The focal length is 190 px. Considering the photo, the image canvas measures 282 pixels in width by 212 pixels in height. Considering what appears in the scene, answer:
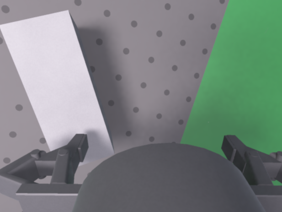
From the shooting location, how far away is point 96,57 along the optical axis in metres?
0.175

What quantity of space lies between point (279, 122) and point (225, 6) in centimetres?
15.1

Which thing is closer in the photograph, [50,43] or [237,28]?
[50,43]

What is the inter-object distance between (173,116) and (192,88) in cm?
3.5

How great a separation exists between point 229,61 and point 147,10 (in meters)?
0.100

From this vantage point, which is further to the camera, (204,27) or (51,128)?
(204,27)

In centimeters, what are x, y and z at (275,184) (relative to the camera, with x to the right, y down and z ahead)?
(17.5, 10.2, 24.8)

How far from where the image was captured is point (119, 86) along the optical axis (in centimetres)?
18.4

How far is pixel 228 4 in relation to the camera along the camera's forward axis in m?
0.192

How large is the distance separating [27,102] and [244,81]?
22.1 cm

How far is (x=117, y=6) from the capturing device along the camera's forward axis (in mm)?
171

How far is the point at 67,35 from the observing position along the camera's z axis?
0.122 meters

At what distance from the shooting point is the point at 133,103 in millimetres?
190

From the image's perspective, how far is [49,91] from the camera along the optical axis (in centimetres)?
12.5

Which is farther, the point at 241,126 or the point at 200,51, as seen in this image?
the point at 241,126

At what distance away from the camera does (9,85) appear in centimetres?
16.5

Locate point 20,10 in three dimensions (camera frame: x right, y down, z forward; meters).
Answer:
(-0.098, -0.078, 0.157)
